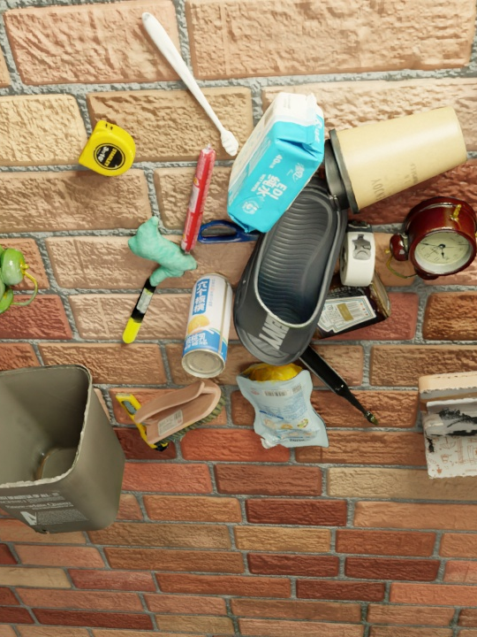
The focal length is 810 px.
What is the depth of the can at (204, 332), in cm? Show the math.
Edges: (216, 273), (200, 378)
Real size across the view ≈ 13.2 cm
Apparent size = √((216 - 200)² + (378 - 273)²) = 106 px
Distance = focal length · real size / apparent size = 810 · 13.2 / 106 = 100.9 cm
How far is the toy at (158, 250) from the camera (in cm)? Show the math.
Edges: (142, 223), (180, 276)
Real size across the view ≈ 8.1 cm
Apparent size = √((180 - 142)² + (276 - 223)²) = 65 px
Distance = focal length · real size / apparent size = 810 · 8.1 / 65 = 100.9 cm
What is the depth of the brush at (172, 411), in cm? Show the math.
Edges: (137, 424), (216, 383)
Real size across the view ≈ 13.3 cm
Apparent size = √((216 - 137)² + (424 - 383)²) = 89 px
Distance = focal length · real size / apparent size = 810 · 13.3 / 89 = 121.0 cm
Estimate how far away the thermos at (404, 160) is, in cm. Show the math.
Edges: (325, 176), (466, 146)
Real size across the view ≈ 14.9 cm
Apparent size = √((466 - 325)² + (176 - 146)²) = 144 px
Distance = focal length · real size / apparent size = 810 · 14.9 / 144 = 83.8 cm
